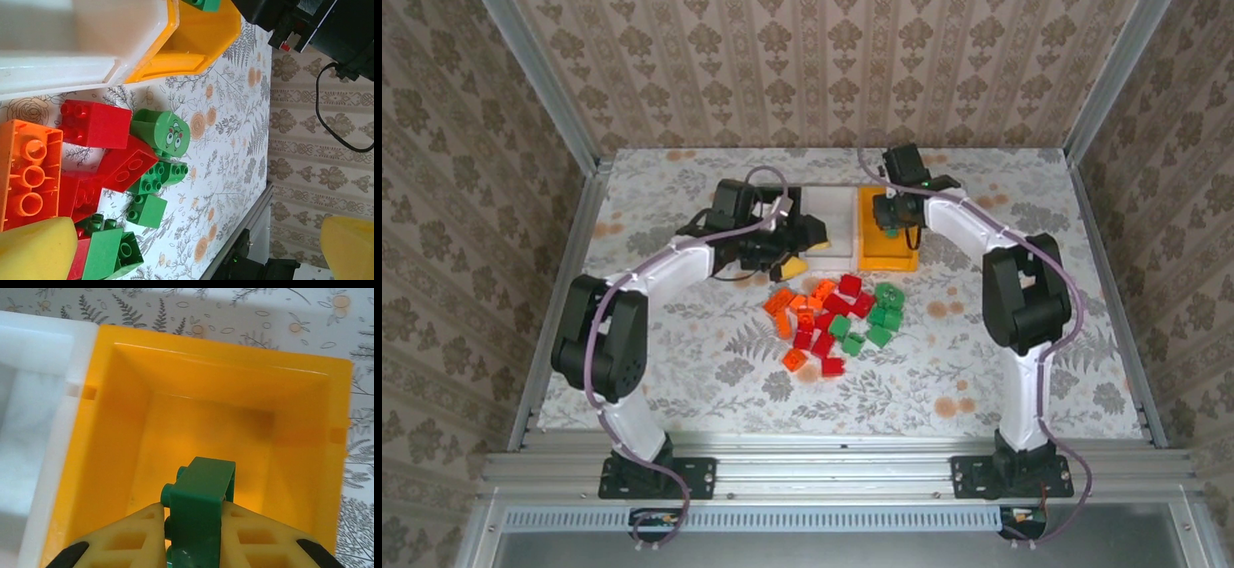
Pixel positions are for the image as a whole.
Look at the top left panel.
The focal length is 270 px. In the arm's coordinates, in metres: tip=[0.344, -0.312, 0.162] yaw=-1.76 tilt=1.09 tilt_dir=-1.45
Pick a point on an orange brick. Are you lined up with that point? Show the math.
Orange brick: at (22, 174)
Going straight down, the gripper lands at: (25, 175)
Offset right in the picture ≈ -0.002 m
Offset up in the picture ≈ 0.002 m
Picture right, in the arm's axes = (cos(yaw), sin(yaw)) = (cos(-1.76), sin(-1.76)) = (-0.188, -0.982)
Picture up, in the arm's axes = (-sin(yaw), cos(yaw)) = (0.982, -0.188)
Move = offset right * picture right + offset up * picture up = -0.002 * (-0.188, -0.982) + 0.002 * (0.982, -0.188) = (0.002, 0.002) m
Target = tip + move = (0.344, -0.312) + (0.002, 0.002) = (0.346, -0.310) m
Length of the move = sqrt(0.002^2 + 0.002^2) = 0.003 m
Lined up (within 0.02 m)? 0.003 < 0.02, so yes
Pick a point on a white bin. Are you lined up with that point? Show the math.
White bin: at (63, 15)
Going straight down, the gripper lands at: (25, 175)
Offset right in the picture ≈ 0.048 m
Offset up in the picture ≈ 0.101 m
Picture right, in the arm's axes = (cos(yaw), sin(yaw)) = (cos(-1.76), sin(-1.76)) = (-0.188, -0.982)
Picture up, in the arm's axes = (-sin(yaw), cos(yaw)) = (0.982, -0.188)
Move = offset right * picture right + offset up * picture up = 0.048 * (-0.188, -0.982) + 0.101 * (0.982, -0.188) = (0.090, -0.066) m
Target = tip + move = (0.344, -0.312) + (0.090, -0.066) = (0.434, -0.378) m
Length of the move = sqrt(0.090^2 + (-0.066)^2) = 0.112 m
Lined up (within 0.02 m)? 0.112 >= 0.02, so no
